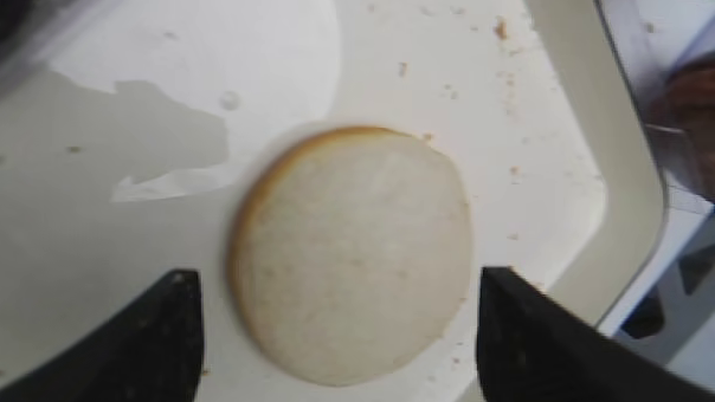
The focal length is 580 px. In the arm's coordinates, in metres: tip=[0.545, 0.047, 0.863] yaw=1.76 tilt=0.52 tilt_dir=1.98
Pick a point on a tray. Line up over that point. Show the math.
Tray: at (111, 156)
Where the gripper would land: (225, 212)
Gap right in the image ≈ -0.031 m
Gap up in the image ≈ 0.022 m
Image right, in the arm's axes = (cos(yaw), sin(yaw)) = (cos(1.76), sin(1.76)) = (-0.188, 0.982)
Image up, in the arm's axes = (-sin(yaw), cos(yaw)) = (-0.982, -0.188)
Move = gap right · image right + gap up · image up = -0.031 · (-0.188, 0.982) + 0.022 · (-0.982, -0.188) = (-0.016, -0.035) m
New position = tip + move = (0.545, 0.047) + (-0.016, -0.035) = (0.529, 0.012) m
Distance to move = √((-0.016)² + (-0.035)²) = 0.038 m
Lined up before moving (within 0.02 m)? 0.038 ≥ 0.02, so no
